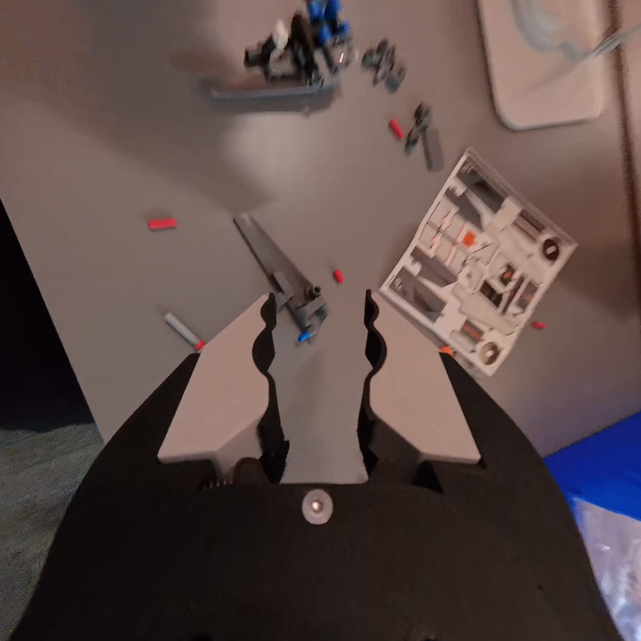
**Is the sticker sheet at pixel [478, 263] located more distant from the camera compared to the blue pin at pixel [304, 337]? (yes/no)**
Yes.

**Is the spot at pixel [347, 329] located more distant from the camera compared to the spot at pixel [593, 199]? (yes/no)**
No.

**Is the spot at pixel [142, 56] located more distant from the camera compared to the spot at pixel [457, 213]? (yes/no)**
No.

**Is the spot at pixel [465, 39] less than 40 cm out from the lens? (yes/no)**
Yes.

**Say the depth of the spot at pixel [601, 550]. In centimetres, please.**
25.8 cm.

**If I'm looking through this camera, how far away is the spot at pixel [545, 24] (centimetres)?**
25.8 cm.

